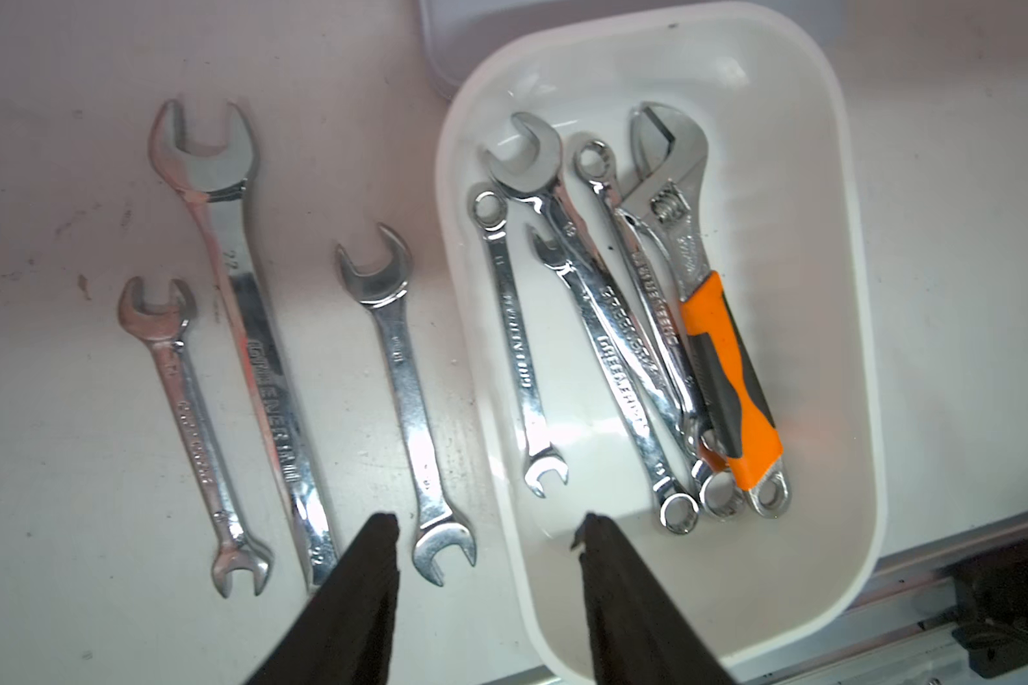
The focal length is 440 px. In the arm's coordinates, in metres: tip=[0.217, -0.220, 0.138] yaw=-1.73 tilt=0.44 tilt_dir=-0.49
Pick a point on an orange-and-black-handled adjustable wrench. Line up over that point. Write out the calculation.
Orange-and-black-handled adjustable wrench: at (658, 207)
Spot straight below the gripper: (448, 387)
Offset right in the picture ≈ 0.106 m
Offset up in the picture ≈ 0.085 m
Picture right, in the arm's axes = (cos(yaw), sin(yaw)) = (cos(-1.73), sin(-1.73)) = (-0.159, -0.987)
Picture up, in the arm's axes = (-sin(yaw), cos(yaw)) = (0.987, -0.159)
Move = offset right × picture right + offset up × picture up = 0.106 × (-0.159, -0.987) + 0.085 × (0.987, -0.159) = (0.067, -0.118) m
New position = tip + move = (0.217, -0.220) + (0.067, -0.118) = (0.284, -0.338) m
Distance to move = √(0.067² + (-0.118)²) = 0.136 m
Lined up before moving (within 0.02 m)? 0.136 ≥ 0.02, so no
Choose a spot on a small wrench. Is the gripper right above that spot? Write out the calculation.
Small wrench: at (489, 207)
Spot straight below the gripper: (448, 387)
Offset right in the picture ≈ 0.021 m
Offset up in the picture ≈ 0.084 m
Picture right, in the arm's axes = (cos(yaw), sin(yaw)) = (cos(-1.73), sin(-1.73)) = (-0.159, -0.987)
Picture up, in the arm's axes = (-sin(yaw), cos(yaw)) = (0.987, -0.159)
Move = offset right × picture right + offset up × picture up = 0.021 × (-0.159, -0.987) + 0.084 × (0.987, -0.159) = (0.080, -0.034) m
New position = tip + move = (0.217, -0.220) + (0.080, -0.034) = (0.297, -0.254) m
Distance to move = √(0.080² + (-0.034)²) = 0.087 m
Lined up (within 0.02 m)? 0.087 ≥ 0.02, so no
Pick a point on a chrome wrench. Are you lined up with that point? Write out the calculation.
Chrome wrench: at (208, 180)
Spot straight below the gripper: (448, 387)
Offset right in the picture ≈ -0.108 m
Offset up in the picture ≈ 0.094 m
Picture right, in the arm's axes = (cos(yaw), sin(yaw)) = (cos(-1.73), sin(-1.73)) = (-0.159, -0.987)
Picture up, in the arm's axes = (-sin(yaw), cos(yaw)) = (0.987, -0.159)
Move = offset right × picture right + offset up × picture up = -0.108 × (-0.159, -0.987) + 0.094 × (0.987, -0.159) = (0.110, 0.092) m
New position = tip + move = (0.217, -0.220) + (0.110, 0.092) = (0.327, -0.128) m
Distance to move = √(0.110² + 0.092²) = 0.143 m
Lined up (within 0.02 m)? 0.143 ≥ 0.02, so no
